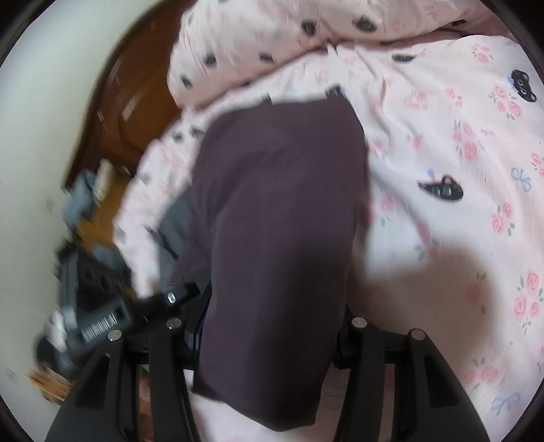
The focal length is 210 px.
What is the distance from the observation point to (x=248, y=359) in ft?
0.213

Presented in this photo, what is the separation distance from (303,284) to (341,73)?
0.684ft

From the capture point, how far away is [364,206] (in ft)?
0.353

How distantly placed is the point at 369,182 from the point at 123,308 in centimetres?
15.9

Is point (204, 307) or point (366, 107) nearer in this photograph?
point (204, 307)

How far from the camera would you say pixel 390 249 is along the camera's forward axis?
87mm

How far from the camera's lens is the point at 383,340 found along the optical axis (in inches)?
2.44

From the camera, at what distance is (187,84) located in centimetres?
36.3

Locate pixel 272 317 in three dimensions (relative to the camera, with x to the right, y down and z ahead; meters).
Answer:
(0.002, 0.033, 0.071)

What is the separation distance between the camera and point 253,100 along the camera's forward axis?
10.51 inches

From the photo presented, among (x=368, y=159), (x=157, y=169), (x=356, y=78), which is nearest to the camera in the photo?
(x=368, y=159)

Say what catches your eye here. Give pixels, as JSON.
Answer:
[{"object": "pillow", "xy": [258, 44]}]

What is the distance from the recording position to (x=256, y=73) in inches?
12.53

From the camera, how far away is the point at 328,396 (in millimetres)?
74

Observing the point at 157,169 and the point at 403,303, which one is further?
the point at 157,169

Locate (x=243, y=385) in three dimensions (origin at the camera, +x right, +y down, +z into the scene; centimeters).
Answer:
(-0.9, 5.8, 6.1)

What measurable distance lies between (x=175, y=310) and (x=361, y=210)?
0.133 meters
